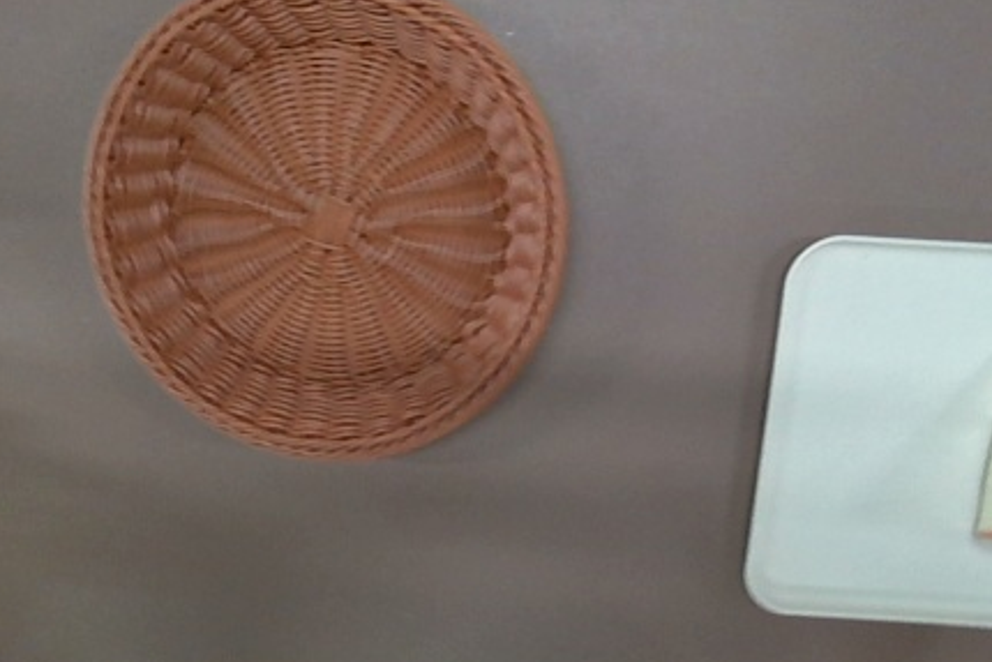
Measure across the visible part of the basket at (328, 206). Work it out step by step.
Physical span ≈ 29.0 cm
Opposite edges: (86, 211), (566, 211)
Span in the image = 566 - 86 = 480 px
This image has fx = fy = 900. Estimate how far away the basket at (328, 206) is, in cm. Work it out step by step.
Distance from the camera = focal length · physical span / span in the image = 900 · 29.0 / 480 = 54.4 cm
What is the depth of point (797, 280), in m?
0.576
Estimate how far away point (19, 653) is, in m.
0.695
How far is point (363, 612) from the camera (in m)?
0.667
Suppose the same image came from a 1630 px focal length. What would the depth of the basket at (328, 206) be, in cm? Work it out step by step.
Distance from the camera = focal length · physical span / span in the image = 1630 · 29.0 / 480 = 98.5 cm
